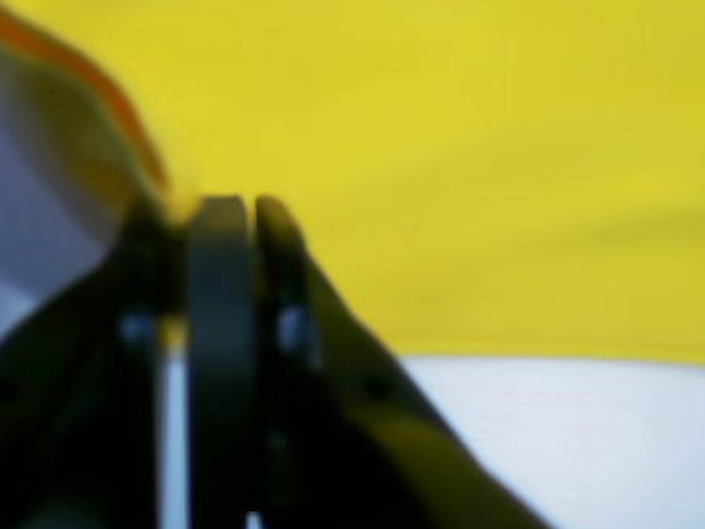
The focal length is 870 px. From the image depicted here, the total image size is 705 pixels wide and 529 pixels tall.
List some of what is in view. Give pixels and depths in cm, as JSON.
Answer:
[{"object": "cloth", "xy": [601, 42], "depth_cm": 19.3}]

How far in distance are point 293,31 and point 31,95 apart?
0.166 ft

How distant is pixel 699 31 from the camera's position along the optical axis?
0.201m

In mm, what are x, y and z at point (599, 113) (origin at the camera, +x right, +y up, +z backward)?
(49, 30, -191)

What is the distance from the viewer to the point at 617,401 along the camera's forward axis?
0.200m

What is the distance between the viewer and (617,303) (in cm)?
19.5

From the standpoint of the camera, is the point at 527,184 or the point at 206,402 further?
the point at 527,184

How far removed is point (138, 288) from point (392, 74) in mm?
91

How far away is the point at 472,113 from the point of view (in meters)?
0.179

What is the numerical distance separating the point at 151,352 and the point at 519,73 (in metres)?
0.116

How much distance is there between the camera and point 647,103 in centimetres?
19.7

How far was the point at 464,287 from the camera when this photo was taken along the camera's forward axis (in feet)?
0.591

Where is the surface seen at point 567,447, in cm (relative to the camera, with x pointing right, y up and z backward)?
(4.5, -4.0, -19.6)

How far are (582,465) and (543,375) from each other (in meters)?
0.023

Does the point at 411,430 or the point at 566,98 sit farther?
the point at 566,98

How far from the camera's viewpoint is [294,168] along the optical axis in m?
0.168

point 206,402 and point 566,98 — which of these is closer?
point 206,402

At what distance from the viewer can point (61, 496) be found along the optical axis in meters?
0.080
